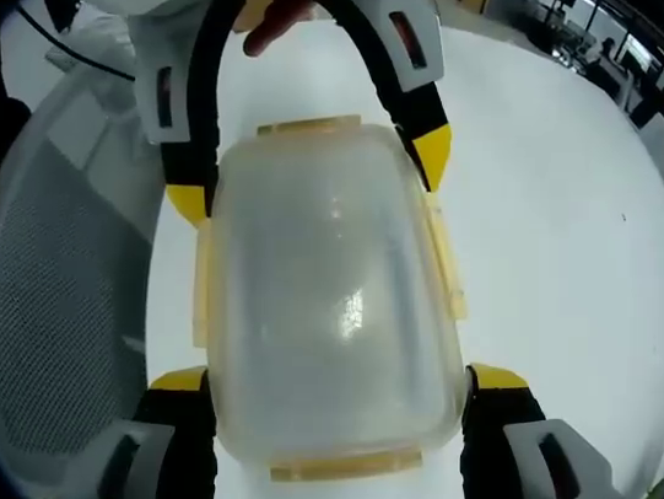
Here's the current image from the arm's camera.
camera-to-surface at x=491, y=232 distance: 18.9 cm
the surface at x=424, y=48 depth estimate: 7.1 cm
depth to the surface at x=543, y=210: 19.6 cm
